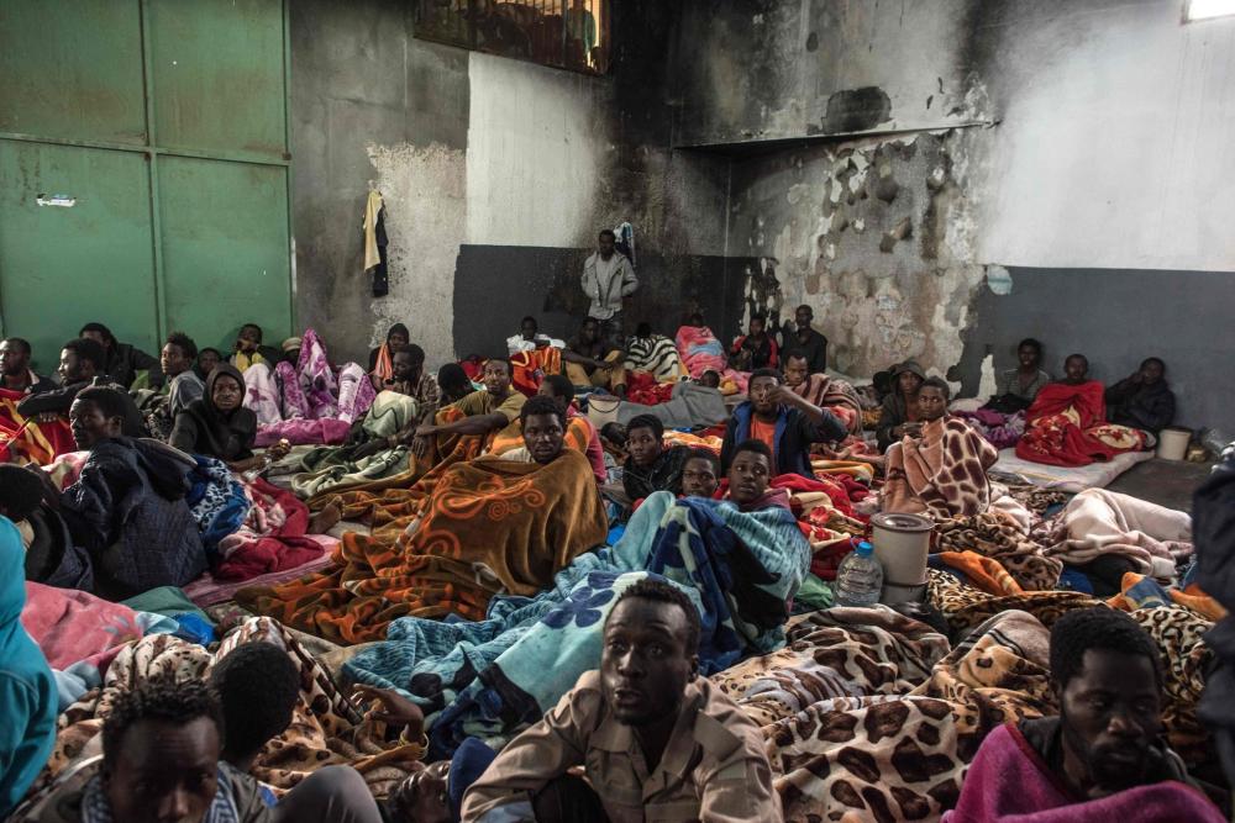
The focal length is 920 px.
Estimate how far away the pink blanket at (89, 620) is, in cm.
281.8
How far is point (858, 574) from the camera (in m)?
3.45
